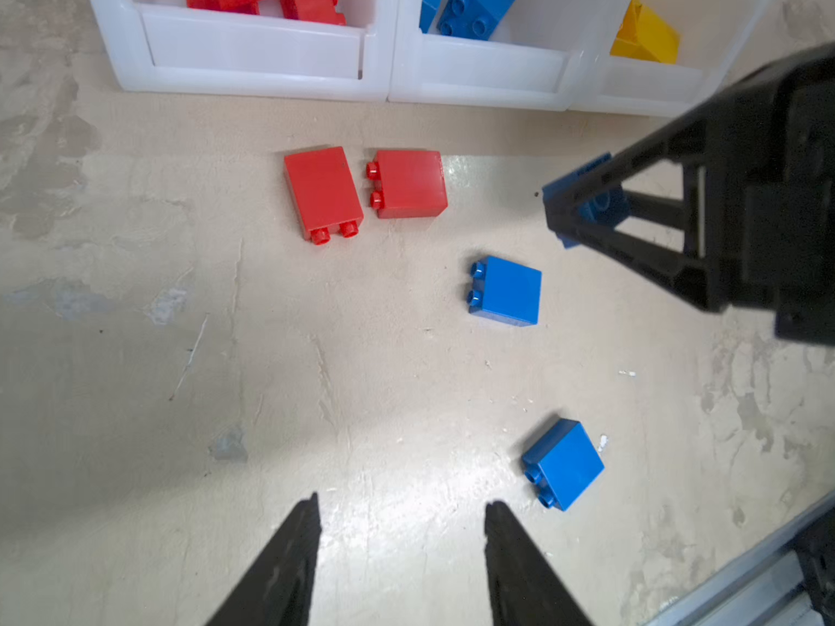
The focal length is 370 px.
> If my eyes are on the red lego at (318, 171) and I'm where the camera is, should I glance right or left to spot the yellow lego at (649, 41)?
right
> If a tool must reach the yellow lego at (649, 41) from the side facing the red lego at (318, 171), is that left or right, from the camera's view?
left
